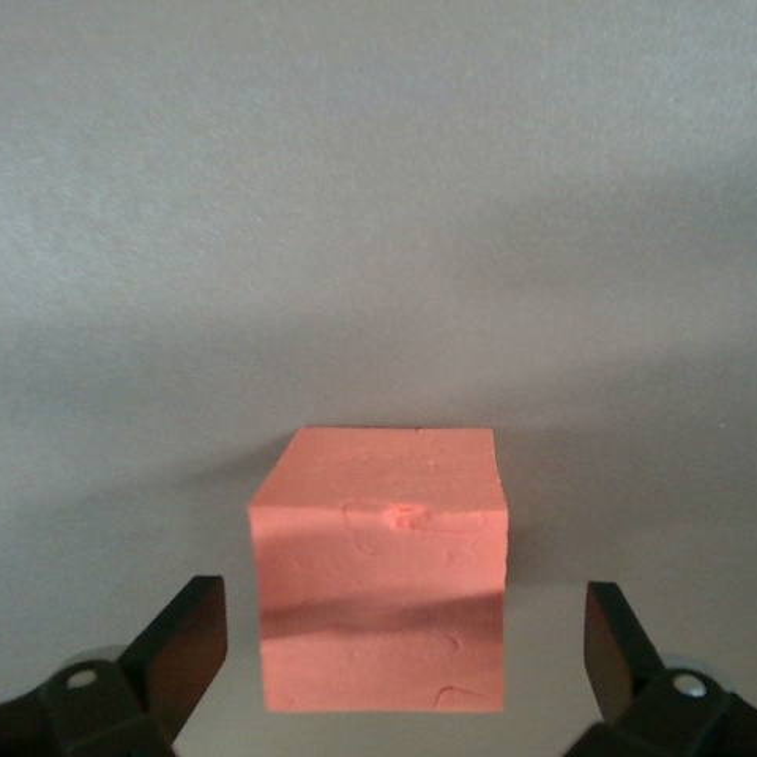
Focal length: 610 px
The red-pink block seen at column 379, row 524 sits 39 mm from the gripper's fingertips.
